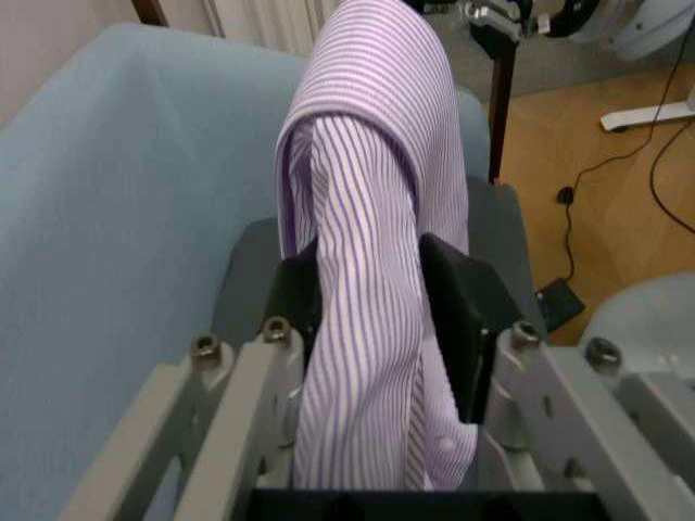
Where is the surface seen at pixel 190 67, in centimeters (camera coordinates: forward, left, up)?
(62.2, 27.4, 25.8)

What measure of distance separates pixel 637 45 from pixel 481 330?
43.5 centimetres

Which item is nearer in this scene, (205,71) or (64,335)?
(64,335)

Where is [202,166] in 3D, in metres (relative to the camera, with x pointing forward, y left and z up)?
(0.703, 0.285, 0.143)

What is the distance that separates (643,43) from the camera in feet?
1.23

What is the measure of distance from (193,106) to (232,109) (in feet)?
0.23

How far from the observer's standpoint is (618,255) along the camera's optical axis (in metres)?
1.05

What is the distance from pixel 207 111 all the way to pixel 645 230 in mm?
1266

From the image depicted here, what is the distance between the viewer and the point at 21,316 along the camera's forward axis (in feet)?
1.24

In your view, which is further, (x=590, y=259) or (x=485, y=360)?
(x=590, y=259)

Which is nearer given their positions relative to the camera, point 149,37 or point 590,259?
point 149,37

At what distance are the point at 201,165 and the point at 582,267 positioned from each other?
1.07 m

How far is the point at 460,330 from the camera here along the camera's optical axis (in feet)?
0.36

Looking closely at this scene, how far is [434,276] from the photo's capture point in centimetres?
13.1

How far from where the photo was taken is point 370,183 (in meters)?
0.12

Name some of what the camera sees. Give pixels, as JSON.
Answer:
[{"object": "wooden floor", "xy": [608, 174]}, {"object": "shirt", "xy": [364, 326]}]

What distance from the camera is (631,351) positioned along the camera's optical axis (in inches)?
26.43

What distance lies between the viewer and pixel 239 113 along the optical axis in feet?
2.18
